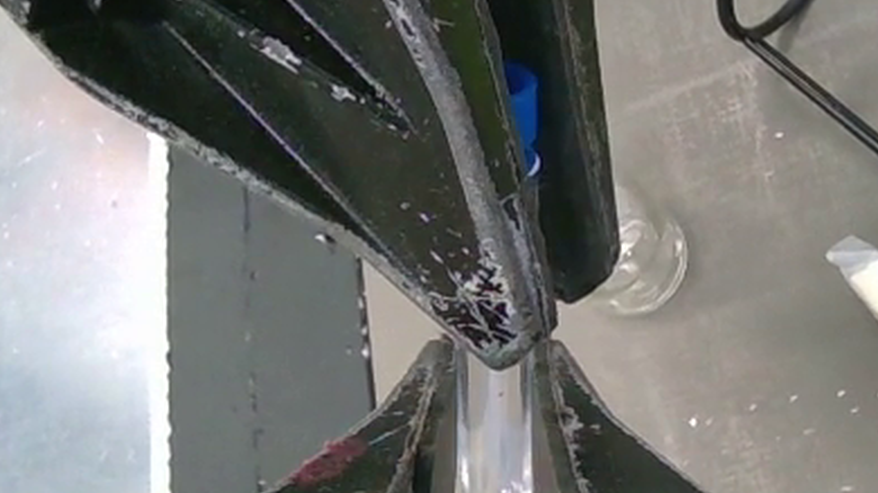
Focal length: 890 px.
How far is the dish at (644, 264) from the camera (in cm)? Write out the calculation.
Real size ≈ 4.6 cm
Edge pixels: (624, 316), (659, 204)
Size in pixels = sqrt((659 - 624)^2 + (316 - 204)^2) = 117 px
Distance from the camera = focal length * real size / size in pixels = 890 * 4.6 / 117 = 35.0 cm
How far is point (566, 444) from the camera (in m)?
0.10
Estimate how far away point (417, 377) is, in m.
0.12
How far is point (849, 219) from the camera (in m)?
0.31
